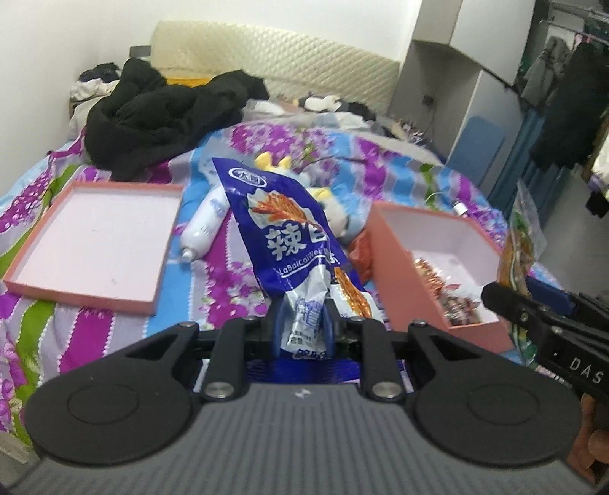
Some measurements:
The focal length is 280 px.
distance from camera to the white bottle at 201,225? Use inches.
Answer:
Somewhere near 19.9 inches.
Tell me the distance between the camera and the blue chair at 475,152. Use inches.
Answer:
67.5 inches or so.
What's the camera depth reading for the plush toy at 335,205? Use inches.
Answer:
The depth is 23.2 inches.
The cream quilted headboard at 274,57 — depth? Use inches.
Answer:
Somewhere near 67.3 inches.
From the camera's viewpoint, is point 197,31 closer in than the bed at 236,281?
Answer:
No
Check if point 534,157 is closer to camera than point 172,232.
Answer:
No
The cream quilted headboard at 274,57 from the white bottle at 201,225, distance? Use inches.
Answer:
I'd say 68.5 inches.
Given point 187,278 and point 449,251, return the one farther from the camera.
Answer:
Point 449,251 is more distant.
